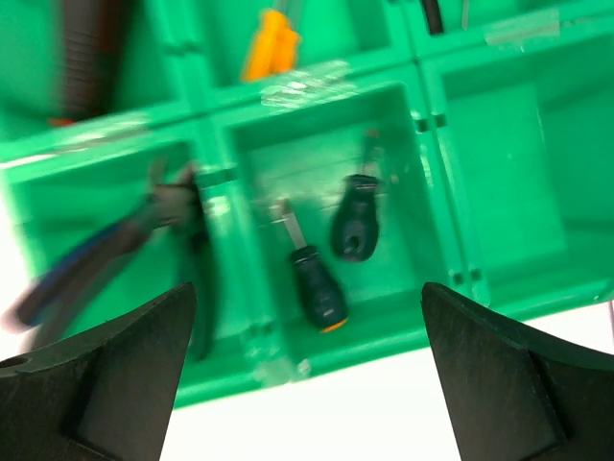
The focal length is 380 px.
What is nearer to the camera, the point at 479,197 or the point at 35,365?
the point at 35,365

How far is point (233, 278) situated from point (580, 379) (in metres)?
0.188

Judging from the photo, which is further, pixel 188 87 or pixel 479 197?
pixel 479 197

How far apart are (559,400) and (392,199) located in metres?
0.240

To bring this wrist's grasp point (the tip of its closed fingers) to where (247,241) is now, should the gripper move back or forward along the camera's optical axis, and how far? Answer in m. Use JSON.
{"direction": "forward", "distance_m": 0.079}

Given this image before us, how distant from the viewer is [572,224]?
28.6 cm

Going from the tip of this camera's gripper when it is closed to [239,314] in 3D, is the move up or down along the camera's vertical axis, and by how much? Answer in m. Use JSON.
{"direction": "down", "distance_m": 0.026}

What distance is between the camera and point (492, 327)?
9.5 centimetres

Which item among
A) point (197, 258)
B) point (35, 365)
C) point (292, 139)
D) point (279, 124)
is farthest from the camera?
point (292, 139)

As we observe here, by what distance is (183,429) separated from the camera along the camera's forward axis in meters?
0.307

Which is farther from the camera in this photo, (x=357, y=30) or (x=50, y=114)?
(x=357, y=30)

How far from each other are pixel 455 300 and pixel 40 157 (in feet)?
0.776

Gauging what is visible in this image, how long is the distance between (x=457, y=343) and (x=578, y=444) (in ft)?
0.158

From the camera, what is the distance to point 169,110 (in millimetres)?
220

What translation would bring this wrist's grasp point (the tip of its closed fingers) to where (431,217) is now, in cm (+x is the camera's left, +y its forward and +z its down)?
(-7.6, 8.4, -3.3)

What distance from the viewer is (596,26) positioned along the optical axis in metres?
0.219

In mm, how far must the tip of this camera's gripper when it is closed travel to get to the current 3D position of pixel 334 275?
154

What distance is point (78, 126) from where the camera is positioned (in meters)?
0.221

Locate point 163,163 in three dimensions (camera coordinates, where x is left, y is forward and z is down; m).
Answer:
(0.096, 0.244, -0.045)

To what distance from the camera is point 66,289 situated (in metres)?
0.203

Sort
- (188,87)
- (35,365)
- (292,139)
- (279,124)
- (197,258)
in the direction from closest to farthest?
(35,365)
(188,87)
(279,124)
(197,258)
(292,139)

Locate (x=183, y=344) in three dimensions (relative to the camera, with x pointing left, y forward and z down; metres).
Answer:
(0.046, 0.134, 0.040)

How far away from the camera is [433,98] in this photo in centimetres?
22.1

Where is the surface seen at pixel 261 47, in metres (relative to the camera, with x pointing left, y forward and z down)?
(0.037, 0.277, -0.137)

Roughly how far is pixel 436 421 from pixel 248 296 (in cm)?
19.9

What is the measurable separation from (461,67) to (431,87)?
0.072 feet

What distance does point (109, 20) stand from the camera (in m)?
0.252
